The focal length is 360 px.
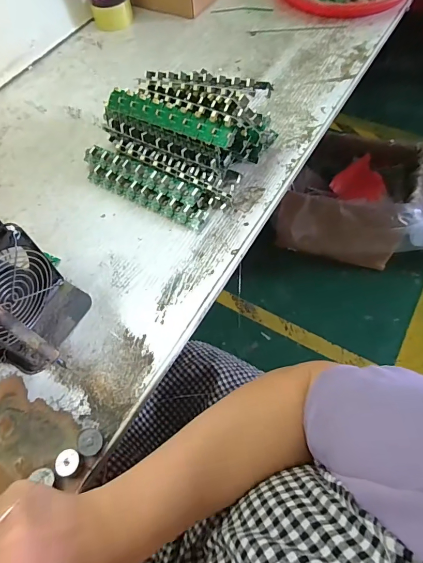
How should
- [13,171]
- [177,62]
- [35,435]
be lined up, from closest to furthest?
[35,435] < [13,171] < [177,62]

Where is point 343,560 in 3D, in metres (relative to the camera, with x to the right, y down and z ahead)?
(0.068, 0.144, 0.201)

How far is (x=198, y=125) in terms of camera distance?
0.44m

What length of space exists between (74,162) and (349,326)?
908 mm

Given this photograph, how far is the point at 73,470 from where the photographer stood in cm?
34.6

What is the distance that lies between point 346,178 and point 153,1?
0.65 m

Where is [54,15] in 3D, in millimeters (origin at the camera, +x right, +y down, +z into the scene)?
(-318, -540, 681)

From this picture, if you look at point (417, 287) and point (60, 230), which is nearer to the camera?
point (60, 230)

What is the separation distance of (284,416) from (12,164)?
54.1 cm

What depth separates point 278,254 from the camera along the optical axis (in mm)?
1168

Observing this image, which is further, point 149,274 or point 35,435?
point 149,274

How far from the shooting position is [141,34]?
70.6 cm

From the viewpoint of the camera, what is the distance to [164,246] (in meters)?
0.47

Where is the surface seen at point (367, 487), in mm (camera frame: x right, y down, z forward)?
(90, 119, 223)

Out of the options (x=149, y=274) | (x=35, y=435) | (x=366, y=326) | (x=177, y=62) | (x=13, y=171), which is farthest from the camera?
(x=366, y=326)

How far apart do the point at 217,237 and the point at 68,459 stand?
0.977 feet

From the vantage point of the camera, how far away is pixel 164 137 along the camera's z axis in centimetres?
49.3

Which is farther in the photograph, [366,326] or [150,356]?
[366,326]

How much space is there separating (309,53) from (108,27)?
16.63 inches

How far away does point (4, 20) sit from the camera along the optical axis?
0.62 m

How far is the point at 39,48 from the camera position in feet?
2.23

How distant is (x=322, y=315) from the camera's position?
1.14 meters

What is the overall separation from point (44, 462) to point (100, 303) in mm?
172
